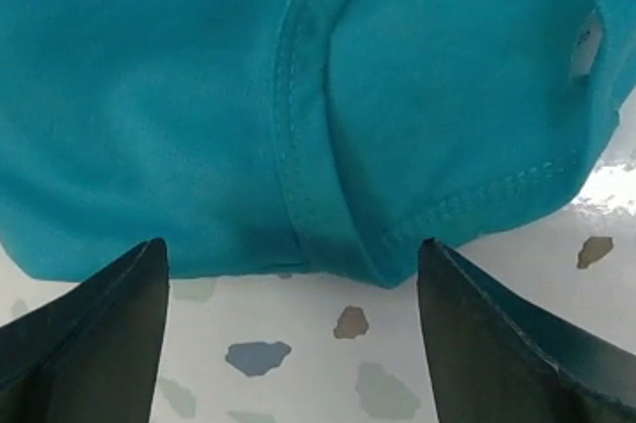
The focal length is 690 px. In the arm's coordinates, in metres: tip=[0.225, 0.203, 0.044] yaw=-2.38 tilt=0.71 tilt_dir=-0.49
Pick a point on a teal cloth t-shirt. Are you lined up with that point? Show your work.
Teal cloth t-shirt: pixel (246, 7)
Going straight down, the gripper lands at: (314, 235)
Error right in the picture ≈ -0.013 m
Error up in the picture ≈ 0.054 m
Picture right, in the arm's axes = (cos(yaw), sin(yaw)) = (cos(-2.38), sin(-2.38)) = (-0.724, -0.690)
Picture up, in the arm's axes = (-sin(yaw), cos(yaw)) = (0.690, -0.724)
Move = error right × picture right + error up × picture up = -0.013 × (-0.724, -0.690) + 0.054 × (0.690, -0.724) = (0.047, -0.030) m
Target = tip + move = (0.225, 0.203) + (0.047, -0.030) = (0.272, 0.173) m
Length of the move = √(0.047² + (-0.030)²) = 0.056 m
Lined up (within 0.02 m)? 0.056 ≥ 0.02, so no
